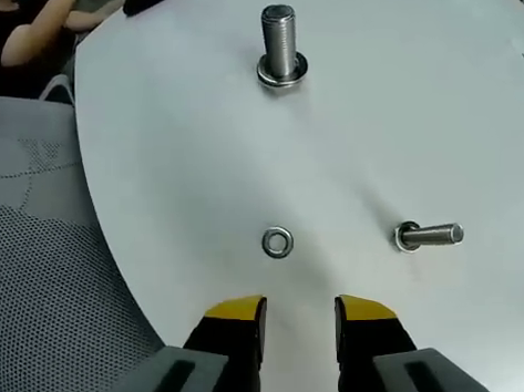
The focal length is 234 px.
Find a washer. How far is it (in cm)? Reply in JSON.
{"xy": [276, 243], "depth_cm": 14.3}
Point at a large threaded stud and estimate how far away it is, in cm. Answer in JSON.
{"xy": [280, 44], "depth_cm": 11.3}
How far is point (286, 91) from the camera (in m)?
0.163
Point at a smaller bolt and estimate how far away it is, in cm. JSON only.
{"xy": [427, 236], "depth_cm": 10.1}
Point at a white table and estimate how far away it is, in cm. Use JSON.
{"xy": [452, 98], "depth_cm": 15.9}
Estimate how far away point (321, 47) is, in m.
0.171
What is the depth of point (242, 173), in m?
0.152
